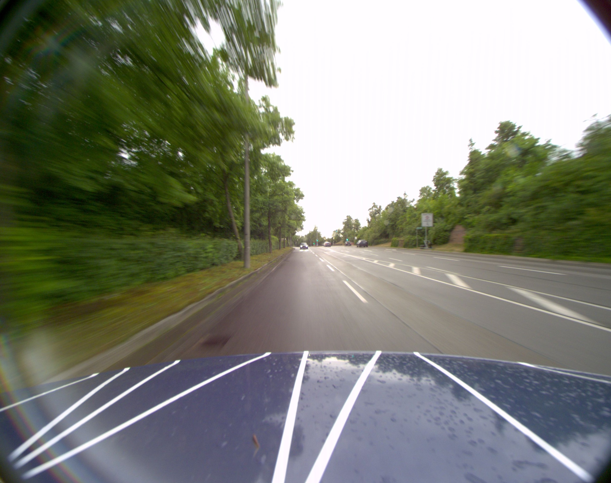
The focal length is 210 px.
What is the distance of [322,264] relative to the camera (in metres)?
15.6

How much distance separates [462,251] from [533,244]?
658cm

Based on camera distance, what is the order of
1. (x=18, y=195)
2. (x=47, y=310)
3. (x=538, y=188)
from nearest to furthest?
(x=47, y=310) < (x=18, y=195) < (x=538, y=188)

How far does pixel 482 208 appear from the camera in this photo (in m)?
20.6

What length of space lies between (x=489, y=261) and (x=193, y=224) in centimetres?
2025

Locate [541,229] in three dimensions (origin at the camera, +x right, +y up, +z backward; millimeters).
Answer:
(14514, 916, -13267)

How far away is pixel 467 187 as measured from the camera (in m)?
22.7

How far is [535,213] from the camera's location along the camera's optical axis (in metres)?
13.7

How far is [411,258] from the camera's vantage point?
58.1 ft

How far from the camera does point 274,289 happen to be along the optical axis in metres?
7.76

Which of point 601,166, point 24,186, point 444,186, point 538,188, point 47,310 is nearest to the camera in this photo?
point 47,310

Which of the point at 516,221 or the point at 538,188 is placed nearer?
the point at 538,188

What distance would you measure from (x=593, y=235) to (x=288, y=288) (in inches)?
573

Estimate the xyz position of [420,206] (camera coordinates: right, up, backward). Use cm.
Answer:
(1748, 574, -3297)

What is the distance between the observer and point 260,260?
1465 centimetres

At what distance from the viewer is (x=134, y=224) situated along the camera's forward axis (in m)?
10.4

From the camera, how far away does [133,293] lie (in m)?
4.98

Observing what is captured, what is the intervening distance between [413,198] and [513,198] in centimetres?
2675

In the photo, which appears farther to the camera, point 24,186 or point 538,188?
point 538,188

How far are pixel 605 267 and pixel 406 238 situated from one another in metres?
23.6

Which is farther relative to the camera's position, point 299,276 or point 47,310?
point 299,276

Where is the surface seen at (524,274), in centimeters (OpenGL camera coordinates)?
(925, -128, -910)

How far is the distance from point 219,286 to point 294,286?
8.75 ft
